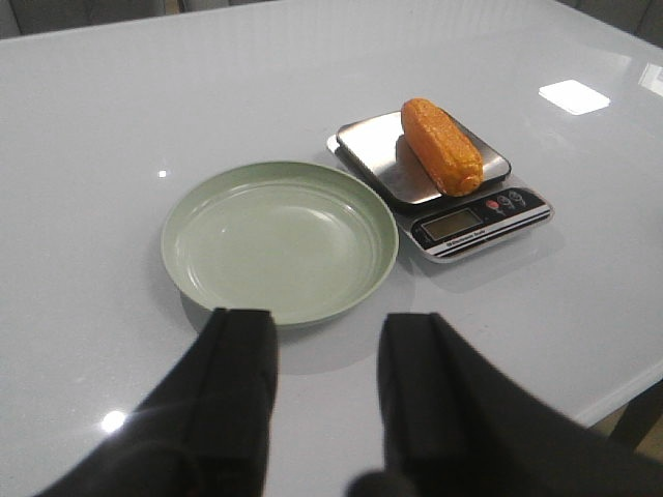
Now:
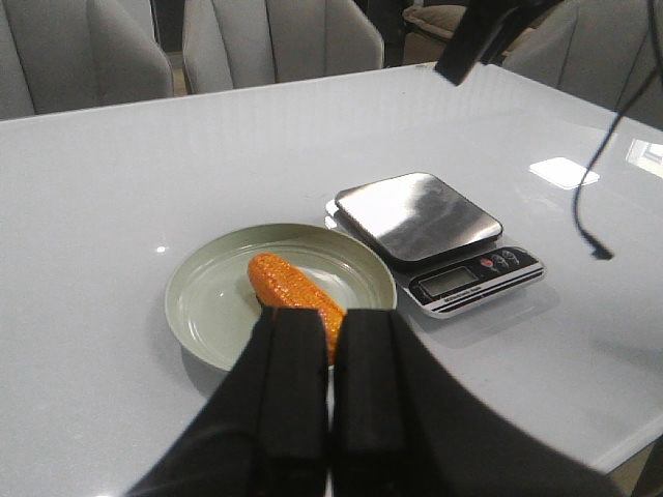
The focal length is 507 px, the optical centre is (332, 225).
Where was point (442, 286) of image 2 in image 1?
[446, 229]
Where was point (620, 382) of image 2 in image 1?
[620, 328]
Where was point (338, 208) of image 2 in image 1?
[339, 145]
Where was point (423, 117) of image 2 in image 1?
[432, 39]
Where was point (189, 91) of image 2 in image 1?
[181, 7]
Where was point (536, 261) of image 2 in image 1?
[543, 203]
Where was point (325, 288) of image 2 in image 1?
[325, 228]
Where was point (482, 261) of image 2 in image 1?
[487, 203]
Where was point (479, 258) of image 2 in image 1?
[484, 199]
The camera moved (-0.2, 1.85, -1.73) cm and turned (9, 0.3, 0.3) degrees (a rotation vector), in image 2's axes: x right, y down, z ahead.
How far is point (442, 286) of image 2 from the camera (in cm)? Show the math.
Same point in image 1: (446, 229)
Lens distortion: small
Corrected for the turn = (446, 229) rotated by (-9, -0.3, -0.3) degrees = (445, 309)
Parallax in y = 309 - 286 = 23 px
Pixels from centre = 309 - 225 = 84 px
Depth = (focal length × move down - pixels from centre × move ahead) / parallax = (507 × 1.85 - 84 × (-1.73)) / 23 = (937.95 - (-145.32)) / 23 = 1083.27 / 23 = 47.1 cm
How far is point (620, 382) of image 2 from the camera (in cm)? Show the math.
Same point in image 1: (620, 328)
Lens distortion: small
Corrected for the turn = (620, 328) rotated by (-9, -0.3, -0.3) degrees = (630, 412)
Parallax in y = 412 - 382 = 30 px
Pixels from centre = 412 - 225 = 187 px
Depth = (focal length × move down - pixels from centre × move ahead) / parallax = (507 × 1.85 - 187 × (-1.73)) / 30 = (937.95 - (-323.51)) / 30 = 1261.46 / 30 = 42.0 cm
